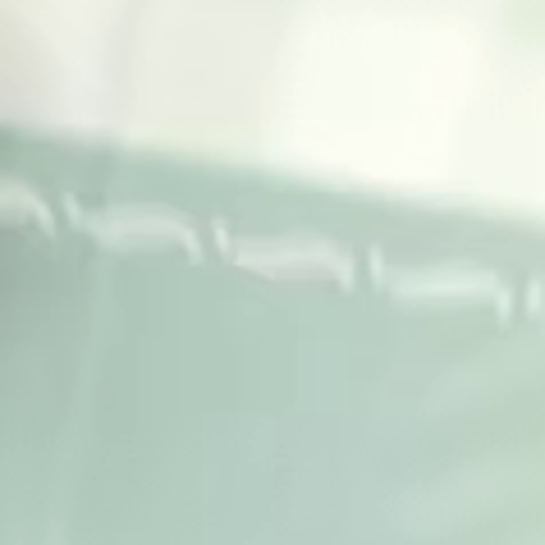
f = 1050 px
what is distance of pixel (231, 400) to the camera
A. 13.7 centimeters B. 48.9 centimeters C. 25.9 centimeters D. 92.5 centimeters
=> C.
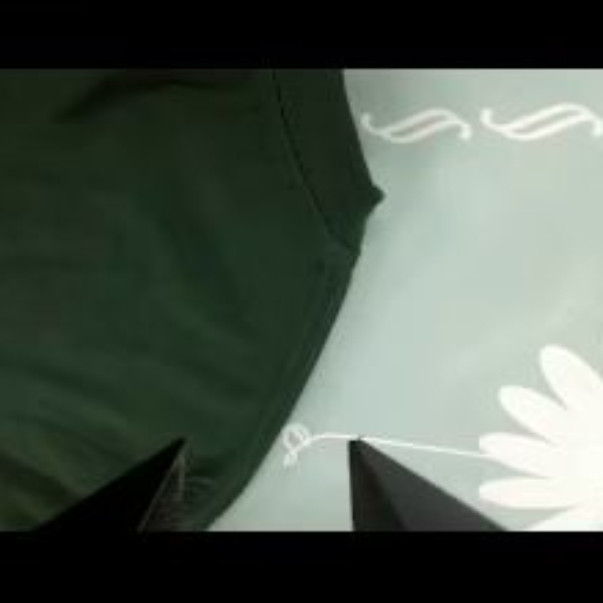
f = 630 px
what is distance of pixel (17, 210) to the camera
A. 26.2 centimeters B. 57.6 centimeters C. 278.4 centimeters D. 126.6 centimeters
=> A.
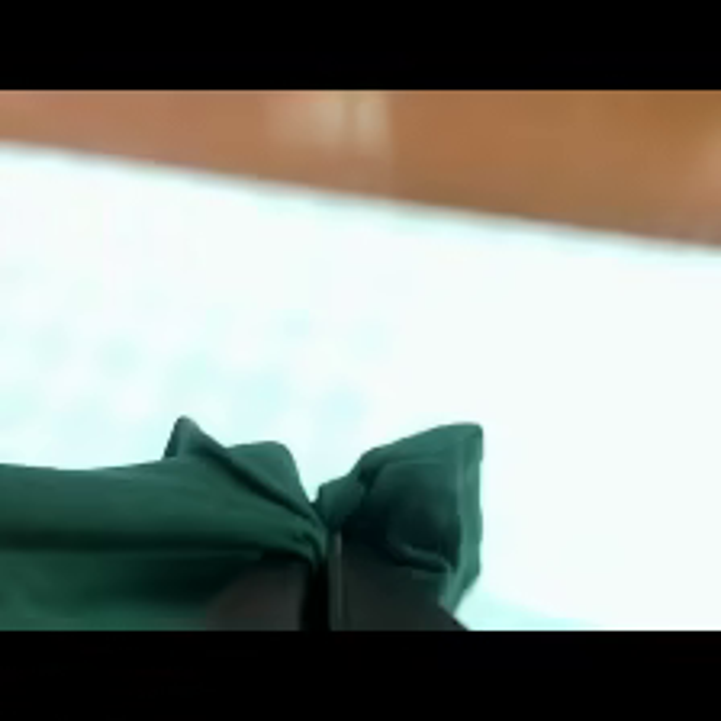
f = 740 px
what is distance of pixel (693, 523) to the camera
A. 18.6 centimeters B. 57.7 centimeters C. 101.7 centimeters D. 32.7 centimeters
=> B.
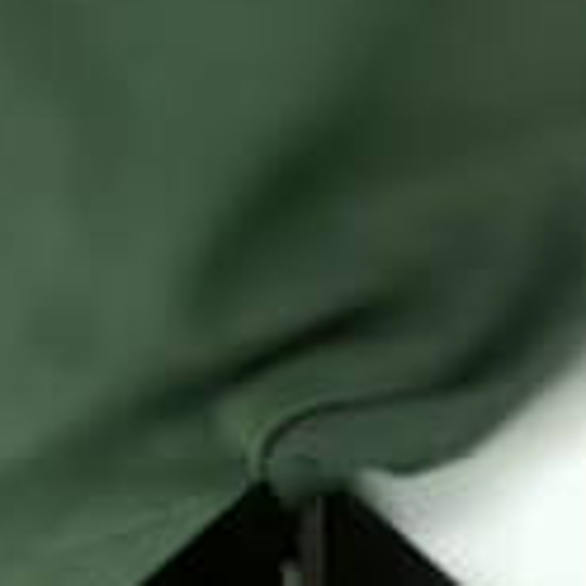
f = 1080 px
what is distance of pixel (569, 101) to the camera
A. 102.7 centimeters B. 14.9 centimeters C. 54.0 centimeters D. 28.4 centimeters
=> B.
